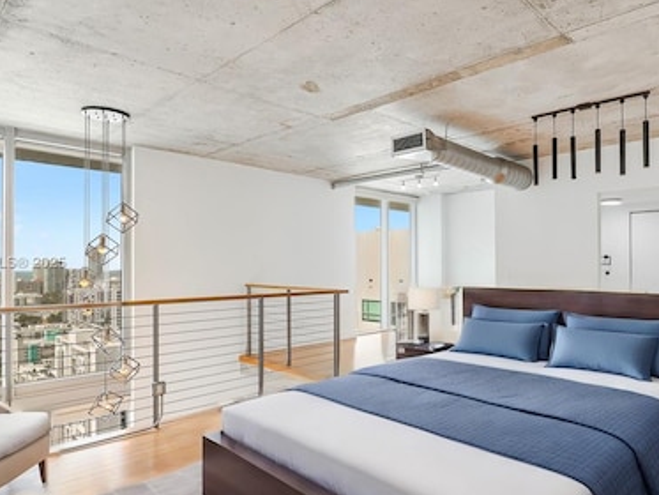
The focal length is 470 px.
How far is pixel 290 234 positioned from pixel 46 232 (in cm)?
270

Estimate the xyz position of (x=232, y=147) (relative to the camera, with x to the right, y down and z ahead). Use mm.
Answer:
(-1010, -1083, 5406)

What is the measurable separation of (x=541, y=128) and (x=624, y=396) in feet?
9.33

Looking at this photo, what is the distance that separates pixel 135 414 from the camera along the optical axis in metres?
5.38

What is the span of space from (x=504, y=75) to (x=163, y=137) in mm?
3435

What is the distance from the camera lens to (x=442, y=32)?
2.62 meters

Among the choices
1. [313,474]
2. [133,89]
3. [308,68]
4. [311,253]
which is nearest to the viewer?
[313,474]

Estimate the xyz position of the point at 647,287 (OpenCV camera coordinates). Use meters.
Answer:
(4.19, 0.52, 5.57)

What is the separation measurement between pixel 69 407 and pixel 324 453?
4.09m

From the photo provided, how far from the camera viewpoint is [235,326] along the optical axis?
19.9 ft

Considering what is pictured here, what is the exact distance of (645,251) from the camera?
5596mm

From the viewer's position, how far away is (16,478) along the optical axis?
300 centimetres

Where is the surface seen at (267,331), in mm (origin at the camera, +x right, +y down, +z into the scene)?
(-760, 1109, 6322)

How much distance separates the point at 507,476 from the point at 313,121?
3461 mm

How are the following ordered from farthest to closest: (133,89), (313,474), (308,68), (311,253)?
(311,253) > (133,89) > (308,68) > (313,474)

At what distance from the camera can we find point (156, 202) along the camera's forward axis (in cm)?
559

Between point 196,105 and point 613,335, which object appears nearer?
point 613,335

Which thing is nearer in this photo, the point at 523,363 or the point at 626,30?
the point at 626,30

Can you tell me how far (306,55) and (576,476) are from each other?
271 centimetres

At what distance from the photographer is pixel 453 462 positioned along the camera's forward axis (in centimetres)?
178

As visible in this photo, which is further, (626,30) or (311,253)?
(311,253)

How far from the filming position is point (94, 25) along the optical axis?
9.33ft

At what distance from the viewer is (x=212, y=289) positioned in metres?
5.96
